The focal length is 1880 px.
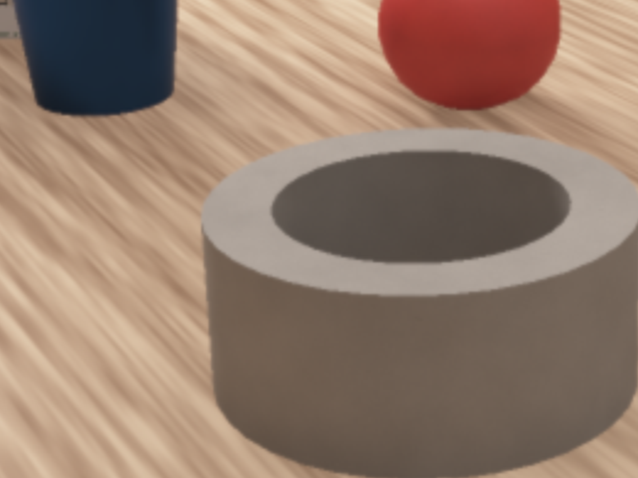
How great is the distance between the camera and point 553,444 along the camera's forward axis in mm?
450

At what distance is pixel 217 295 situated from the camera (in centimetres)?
46.4

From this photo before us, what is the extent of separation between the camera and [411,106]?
0.691 m

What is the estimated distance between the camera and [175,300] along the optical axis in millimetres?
544

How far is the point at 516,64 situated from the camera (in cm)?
65.6

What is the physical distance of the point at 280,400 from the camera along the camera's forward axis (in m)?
0.451

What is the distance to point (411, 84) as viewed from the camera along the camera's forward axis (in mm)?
671

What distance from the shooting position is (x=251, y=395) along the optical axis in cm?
46.0

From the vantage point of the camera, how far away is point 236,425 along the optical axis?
0.471 metres
